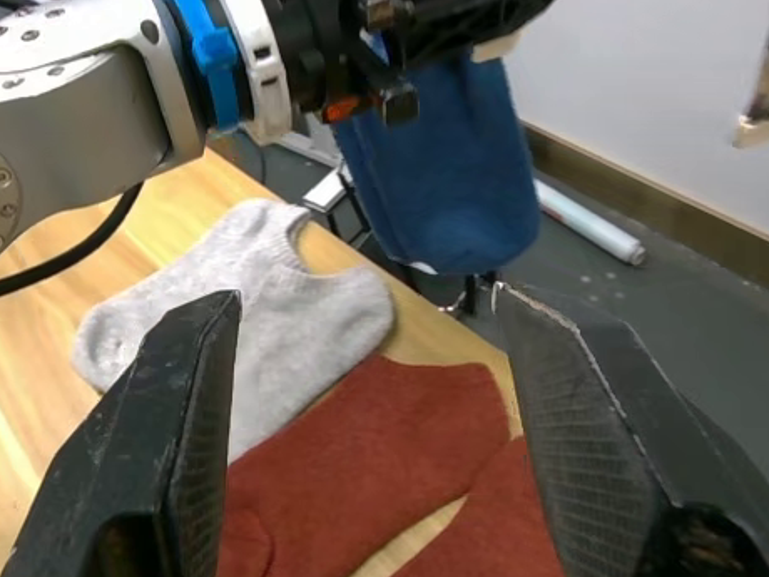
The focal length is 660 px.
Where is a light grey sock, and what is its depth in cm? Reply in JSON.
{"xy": [310, 325], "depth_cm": 41.4}
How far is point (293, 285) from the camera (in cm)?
43.0
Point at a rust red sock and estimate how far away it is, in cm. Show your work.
Location: (403, 437)
Edge pixels: (295, 422), (385, 543)
Apparent size = √((385 − 295)² + (543 − 422)²) = 151 px
Actual size ≈ 8.0 cm
Depth = focal length × actual size / apparent size = 660 × 8.0 / 151 = 35.0 cm
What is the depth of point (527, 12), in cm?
24.5
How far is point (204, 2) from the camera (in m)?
0.210
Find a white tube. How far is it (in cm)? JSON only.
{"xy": [589, 224], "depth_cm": 115.1}
